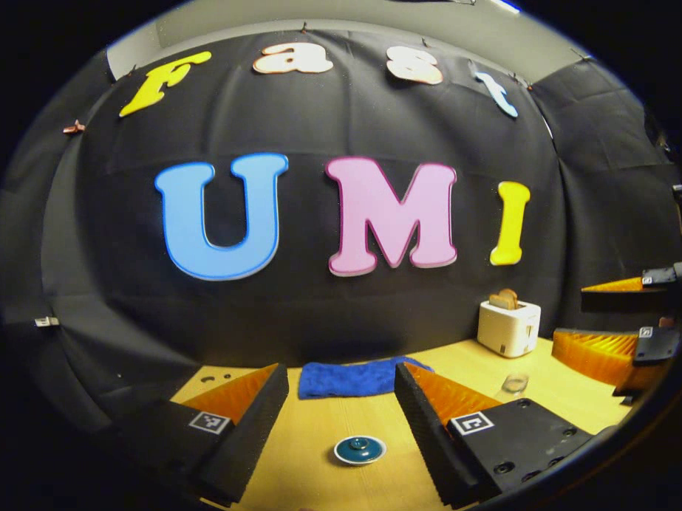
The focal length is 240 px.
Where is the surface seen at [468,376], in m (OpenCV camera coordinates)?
(0.348, 0.372, 0.503)

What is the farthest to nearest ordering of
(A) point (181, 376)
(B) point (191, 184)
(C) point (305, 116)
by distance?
(A) point (181, 376) > (C) point (305, 116) > (B) point (191, 184)

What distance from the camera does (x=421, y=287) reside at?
629 millimetres

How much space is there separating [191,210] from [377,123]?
0.52 m

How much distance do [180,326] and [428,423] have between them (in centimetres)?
68.2

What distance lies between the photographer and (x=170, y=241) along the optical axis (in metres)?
0.46

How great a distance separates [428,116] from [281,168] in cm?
45.4

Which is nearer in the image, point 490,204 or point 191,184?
point 191,184

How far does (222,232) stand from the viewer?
0.50 meters

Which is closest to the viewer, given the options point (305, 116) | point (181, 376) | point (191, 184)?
point (191, 184)

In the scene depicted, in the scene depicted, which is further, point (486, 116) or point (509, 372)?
point (486, 116)

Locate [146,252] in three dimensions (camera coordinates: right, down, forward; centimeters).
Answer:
(-48.8, -1.2, 45.3)

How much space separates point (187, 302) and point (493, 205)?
0.93m

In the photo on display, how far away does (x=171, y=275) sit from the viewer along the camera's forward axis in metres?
0.48

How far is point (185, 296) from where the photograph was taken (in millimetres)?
508

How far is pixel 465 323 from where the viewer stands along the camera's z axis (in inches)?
27.32

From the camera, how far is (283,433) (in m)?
0.35

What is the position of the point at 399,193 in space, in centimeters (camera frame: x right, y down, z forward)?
(14.5, -17.8, 56.9)

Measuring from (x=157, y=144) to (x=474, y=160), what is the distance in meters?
0.90

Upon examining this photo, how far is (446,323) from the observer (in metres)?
0.68

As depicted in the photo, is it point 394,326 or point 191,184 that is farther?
point 394,326

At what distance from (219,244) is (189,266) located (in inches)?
3.80

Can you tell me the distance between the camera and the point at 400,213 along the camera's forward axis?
57.6cm
